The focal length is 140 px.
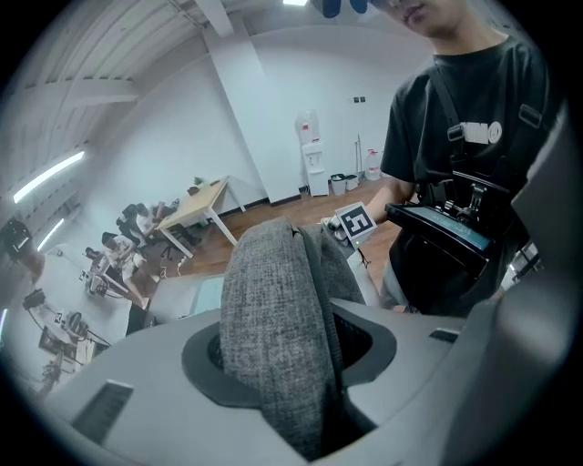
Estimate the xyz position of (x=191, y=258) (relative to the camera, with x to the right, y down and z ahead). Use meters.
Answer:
(-1.655, 0.489, 1.982)

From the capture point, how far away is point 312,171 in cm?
224.8

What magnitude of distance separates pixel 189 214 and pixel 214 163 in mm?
1091

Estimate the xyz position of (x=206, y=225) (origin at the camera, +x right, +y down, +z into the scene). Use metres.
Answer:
(-1.808, -0.097, 2.670)

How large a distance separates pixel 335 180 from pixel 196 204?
88.33 inches

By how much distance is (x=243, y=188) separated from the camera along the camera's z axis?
2.456 meters

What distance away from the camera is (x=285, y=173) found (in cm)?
228.7

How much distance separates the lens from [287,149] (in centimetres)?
206.6

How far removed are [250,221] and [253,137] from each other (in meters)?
1.378

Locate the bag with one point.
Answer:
[273,300]

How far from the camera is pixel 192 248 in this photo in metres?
2.191

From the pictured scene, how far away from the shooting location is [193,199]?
182.1cm

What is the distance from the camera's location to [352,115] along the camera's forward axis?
1933 mm

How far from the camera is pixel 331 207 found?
2233 mm

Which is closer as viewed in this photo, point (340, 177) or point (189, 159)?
point (189, 159)

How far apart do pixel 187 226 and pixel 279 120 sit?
2821 millimetres

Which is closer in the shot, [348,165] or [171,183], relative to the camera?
[171,183]
